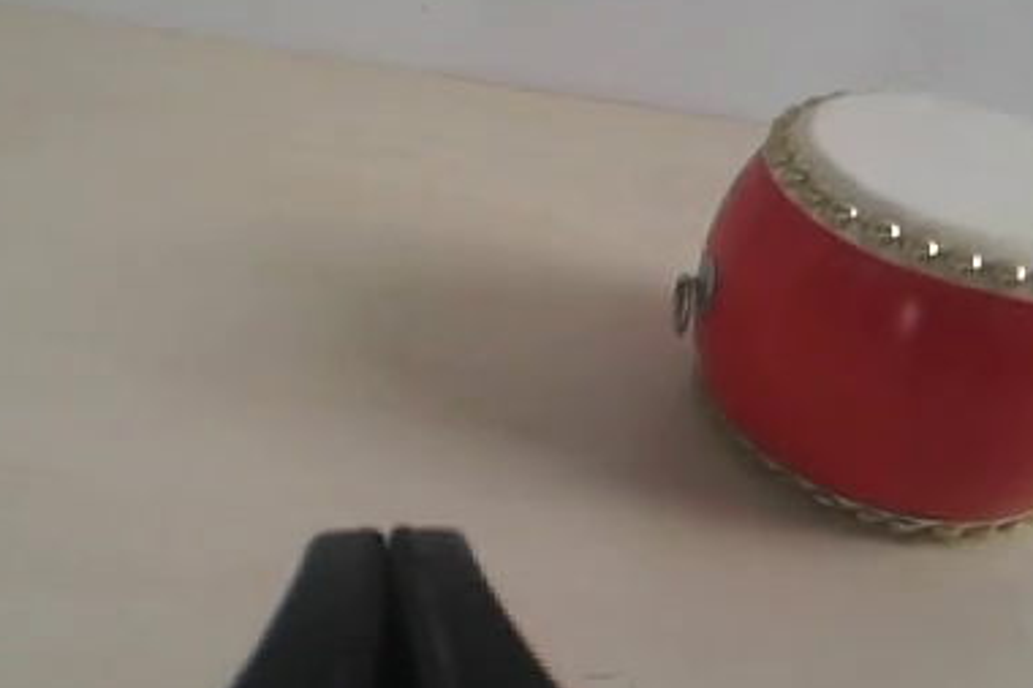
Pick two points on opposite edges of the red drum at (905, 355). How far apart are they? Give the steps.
Real size: about 14.0 cm
Edges: (826, 500), (1031, 126)
Size in the image = sqrt((1031 - 826)^2 + (500 - 126)^2) = 426 px
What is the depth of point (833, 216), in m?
0.388
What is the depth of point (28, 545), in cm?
37.1
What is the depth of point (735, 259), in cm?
42.3
